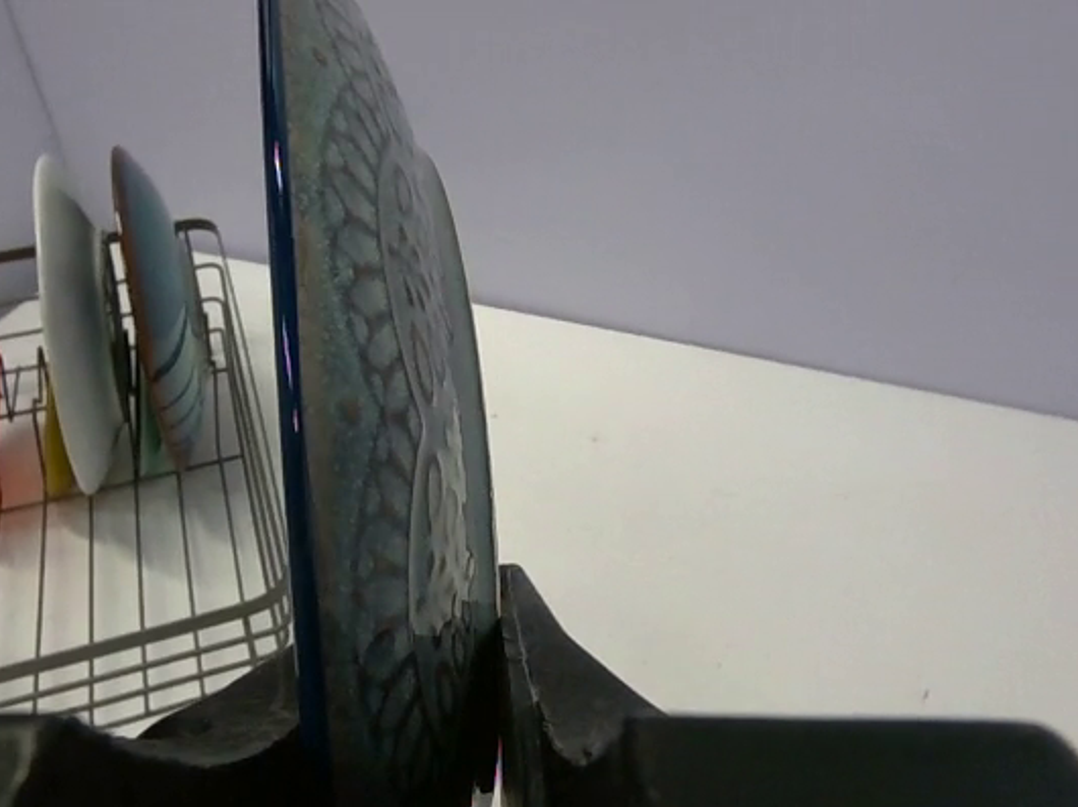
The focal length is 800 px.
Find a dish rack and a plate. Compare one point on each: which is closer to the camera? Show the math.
Dish rack: at (106, 608), depth ≈ 51.1 cm
Plate: at (70, 244), depth ≈ 44.7 cm
Depths: 44.7 < 51.1
Closer to the camera: plate
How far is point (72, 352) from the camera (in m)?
0.453
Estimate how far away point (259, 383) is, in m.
0.672
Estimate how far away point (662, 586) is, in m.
0.513
